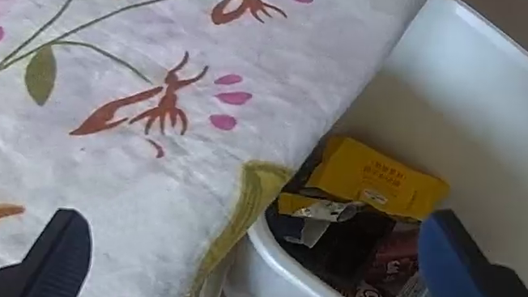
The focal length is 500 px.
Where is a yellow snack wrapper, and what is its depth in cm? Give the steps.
Position in the image: (353, 171)
Opposite edges: (370, 203), (391, 158)
Span in the image = √((391 − 370)² + (203 − 158)²) = 50 px
Real span ≈ 4.4 cm
Depth = focal length × real span / span in the image = 500 × 4.4 / 50 = 44.0 cm
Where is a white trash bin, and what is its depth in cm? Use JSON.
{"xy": [461, 102], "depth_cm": 37.1}
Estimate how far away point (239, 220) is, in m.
0.170
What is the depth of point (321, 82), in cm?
20.2
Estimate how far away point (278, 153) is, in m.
0.182
